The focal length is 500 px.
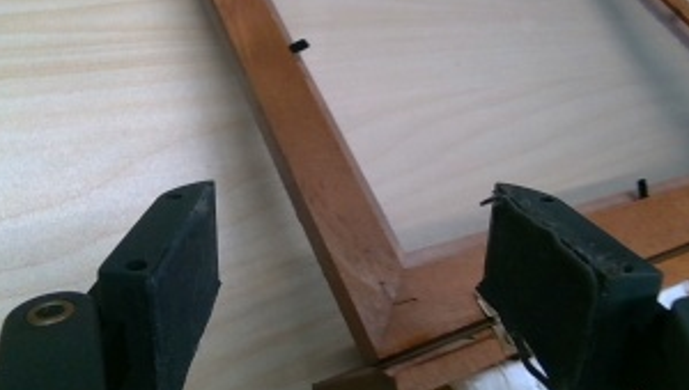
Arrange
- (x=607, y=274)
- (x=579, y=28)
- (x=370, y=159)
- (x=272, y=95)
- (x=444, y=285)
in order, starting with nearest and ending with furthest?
(x=607, y=274), (x=444, y=285), (x=272, y=95), (x=370, y=159), (x=579, y=28)

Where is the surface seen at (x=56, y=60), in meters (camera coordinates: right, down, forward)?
(-0.095, -0.044, 0.158)

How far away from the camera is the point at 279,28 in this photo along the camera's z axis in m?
0.162

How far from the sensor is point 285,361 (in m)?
0.149

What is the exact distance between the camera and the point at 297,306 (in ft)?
0.515

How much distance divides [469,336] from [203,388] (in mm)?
74

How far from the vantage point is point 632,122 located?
26.6 cm

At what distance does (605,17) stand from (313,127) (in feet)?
0.789

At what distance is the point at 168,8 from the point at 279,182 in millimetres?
80

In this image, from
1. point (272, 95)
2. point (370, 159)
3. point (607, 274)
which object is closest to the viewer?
point (607, 274)

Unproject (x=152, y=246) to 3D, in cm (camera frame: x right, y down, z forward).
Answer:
(-2.9, 0.8, 7.4)

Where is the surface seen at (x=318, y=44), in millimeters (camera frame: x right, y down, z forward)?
(-11, -62, 205)

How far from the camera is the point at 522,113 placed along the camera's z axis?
0.236m

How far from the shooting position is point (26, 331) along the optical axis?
6.0cm

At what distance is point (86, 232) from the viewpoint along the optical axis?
141 mm

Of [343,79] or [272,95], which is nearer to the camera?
[272,95]

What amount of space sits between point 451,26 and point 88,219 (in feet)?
0.602

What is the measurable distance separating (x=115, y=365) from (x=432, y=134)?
0.540 ft

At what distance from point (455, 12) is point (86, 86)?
0.571 feet

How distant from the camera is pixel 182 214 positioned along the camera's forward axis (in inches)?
3.32

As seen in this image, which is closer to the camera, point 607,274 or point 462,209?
point 607,274

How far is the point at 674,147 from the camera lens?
0.884 feet

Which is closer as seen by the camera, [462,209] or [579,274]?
[579,274]
